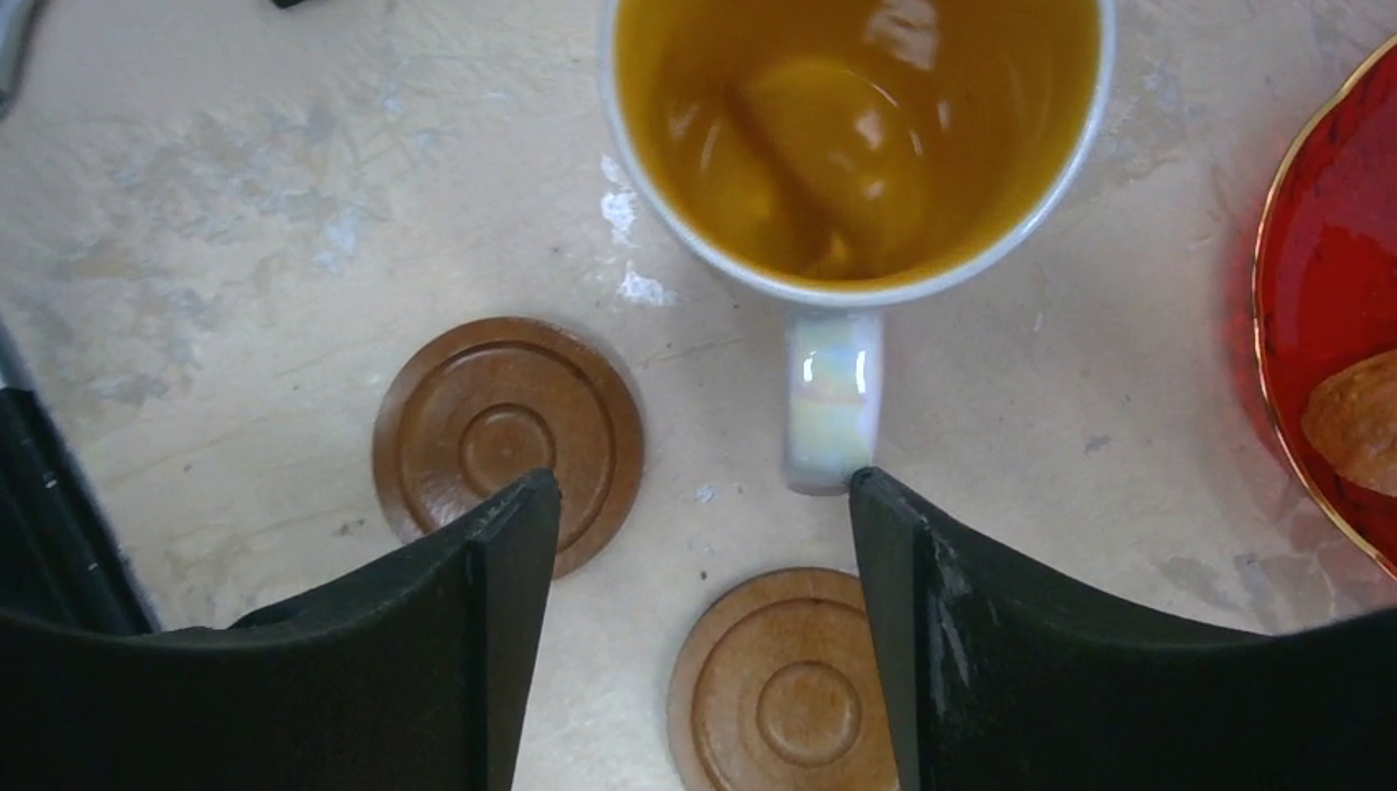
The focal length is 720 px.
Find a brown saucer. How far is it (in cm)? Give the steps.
Location: (506, 402)
Opposite edges: (382, 406), (640, 474)
Size in pixels = √((640 - 382)² + (474 - 406)²) = 267 px
Real size ≈ 10.8 cm
Distance = focal length × real size / size in pixels = 720 × 10.8 / 267 = 29.1 cm
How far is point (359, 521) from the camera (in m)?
0.298
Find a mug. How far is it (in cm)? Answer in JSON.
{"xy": [831, 305], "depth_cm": 12.2}
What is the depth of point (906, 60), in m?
0.169
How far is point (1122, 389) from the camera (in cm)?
28.4
